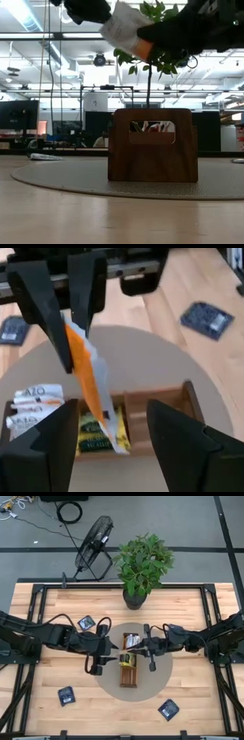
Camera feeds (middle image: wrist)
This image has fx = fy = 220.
How far do the fingertips need to slide left or right to match up with the yellow sachet located at 93,431 (centimetres)? No need to be exact. Number only. Positive means right.
=> -1
